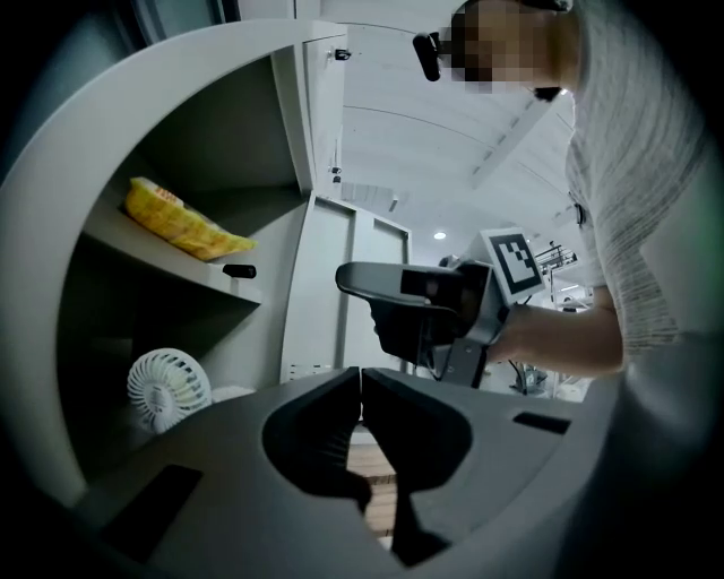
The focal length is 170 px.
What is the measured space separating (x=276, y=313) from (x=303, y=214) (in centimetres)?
19.6

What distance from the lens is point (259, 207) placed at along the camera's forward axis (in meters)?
0.31

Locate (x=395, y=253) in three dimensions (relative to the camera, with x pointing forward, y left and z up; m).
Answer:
(0.397, -0.081, 0.078)

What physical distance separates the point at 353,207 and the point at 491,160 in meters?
2.16

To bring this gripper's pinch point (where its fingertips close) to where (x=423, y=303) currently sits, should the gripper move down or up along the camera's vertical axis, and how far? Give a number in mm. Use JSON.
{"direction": "up", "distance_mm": 40}

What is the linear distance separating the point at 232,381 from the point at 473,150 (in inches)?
96.32

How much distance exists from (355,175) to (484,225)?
2.21 meters

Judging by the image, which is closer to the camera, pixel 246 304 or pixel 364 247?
pixel 246 304

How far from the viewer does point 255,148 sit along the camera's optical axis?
0.22 m

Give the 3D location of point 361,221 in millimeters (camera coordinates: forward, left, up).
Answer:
(347, 0, 139)

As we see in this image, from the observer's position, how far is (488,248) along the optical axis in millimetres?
117

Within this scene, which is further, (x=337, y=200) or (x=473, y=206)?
(x=473, y=206)

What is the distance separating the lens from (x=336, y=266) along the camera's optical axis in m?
0.32

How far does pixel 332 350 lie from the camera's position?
28.2 centimetres

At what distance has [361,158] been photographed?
164.2 cm

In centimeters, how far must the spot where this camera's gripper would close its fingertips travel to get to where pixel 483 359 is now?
10.3

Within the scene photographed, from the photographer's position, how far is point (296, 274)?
26.1cm

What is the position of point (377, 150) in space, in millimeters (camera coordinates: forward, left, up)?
(1543, -170, 1460)

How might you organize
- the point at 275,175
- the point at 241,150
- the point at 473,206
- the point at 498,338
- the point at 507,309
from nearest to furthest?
the point at 507,309
the point at 498,338
the point at 241,150
the point at 275,175
the point at 473,206

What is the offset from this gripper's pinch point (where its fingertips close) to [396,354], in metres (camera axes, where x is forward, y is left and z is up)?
(0.065, -0.030, -0.020)

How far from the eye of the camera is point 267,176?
0.956 feet

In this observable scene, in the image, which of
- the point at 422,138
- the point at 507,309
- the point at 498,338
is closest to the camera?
the point at 507,309

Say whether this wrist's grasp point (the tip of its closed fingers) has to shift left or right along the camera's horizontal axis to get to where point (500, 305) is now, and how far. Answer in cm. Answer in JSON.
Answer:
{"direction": "right", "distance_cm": 9.8}

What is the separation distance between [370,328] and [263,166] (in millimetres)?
382

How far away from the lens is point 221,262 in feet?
0.89

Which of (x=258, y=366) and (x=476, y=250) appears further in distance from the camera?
(x=258, y=366)

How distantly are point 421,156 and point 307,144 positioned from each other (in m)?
1.96
